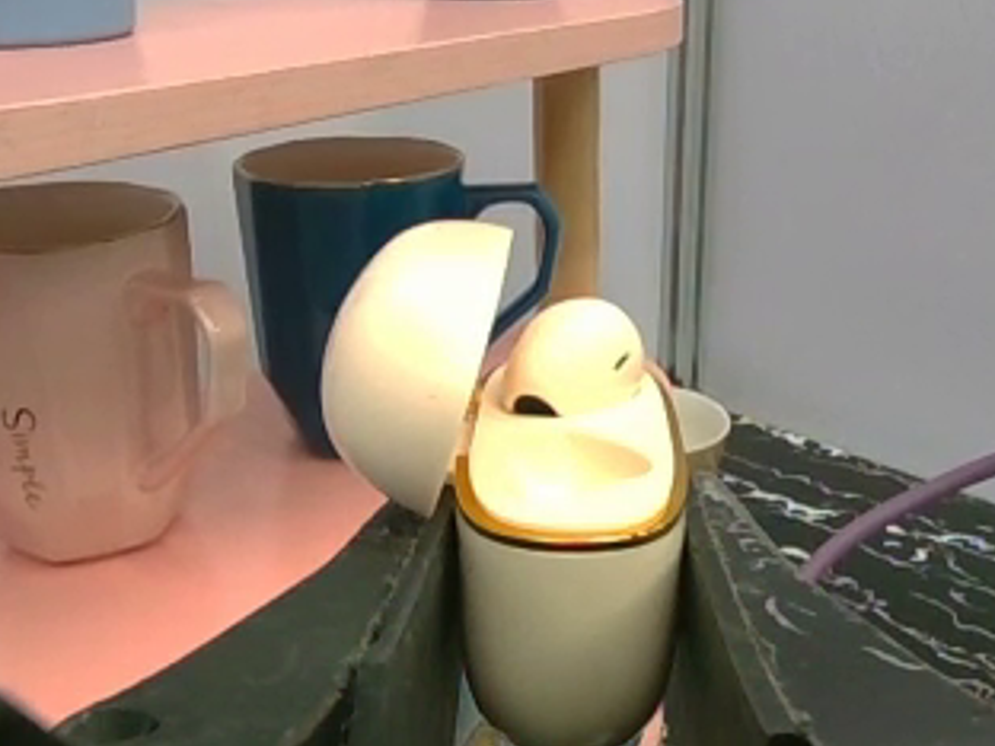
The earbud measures 1.4 cm across.
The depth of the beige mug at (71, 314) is 36.2 cm.
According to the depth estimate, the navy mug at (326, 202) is 43.3 cm from the camera.
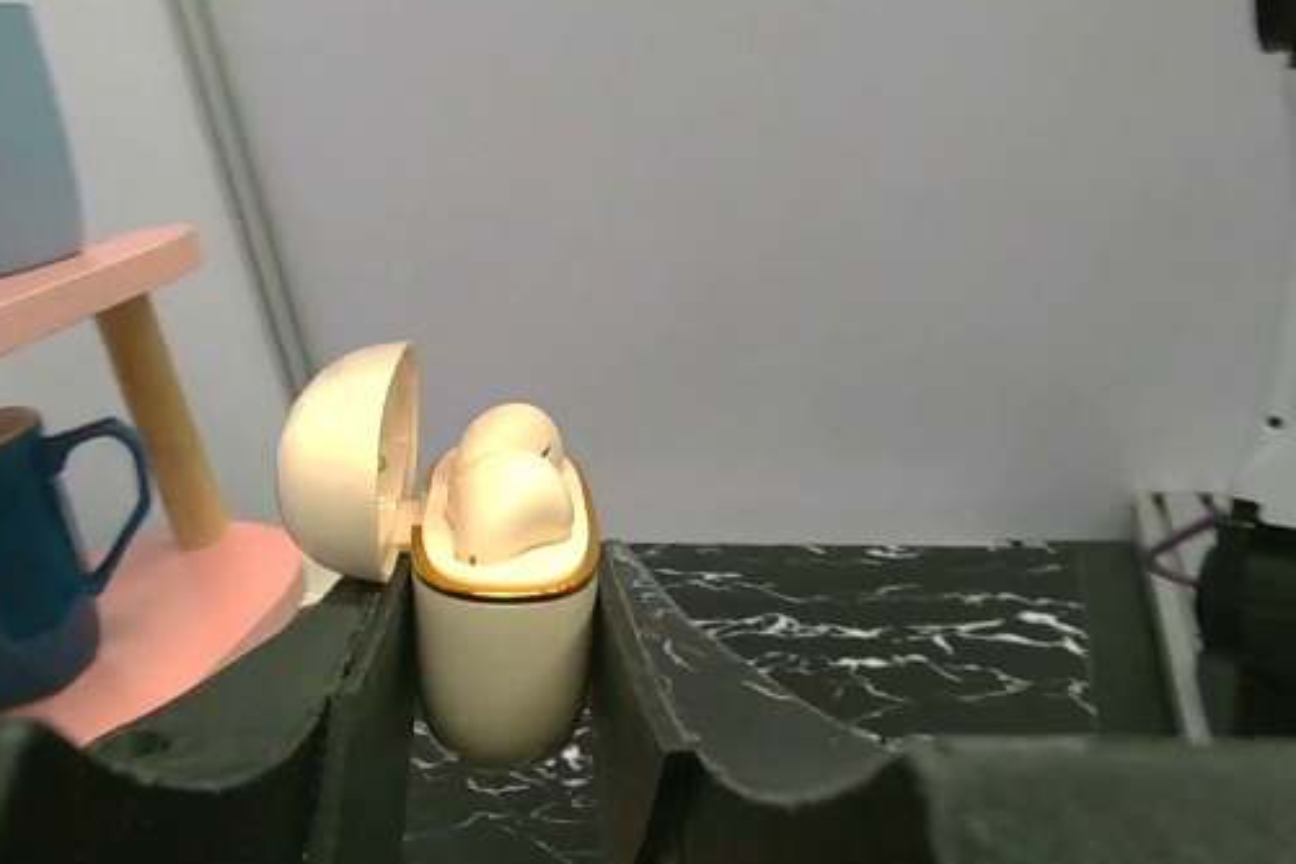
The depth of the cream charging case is 11.2 cm.
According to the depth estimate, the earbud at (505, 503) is 11.6 cm from the camera.
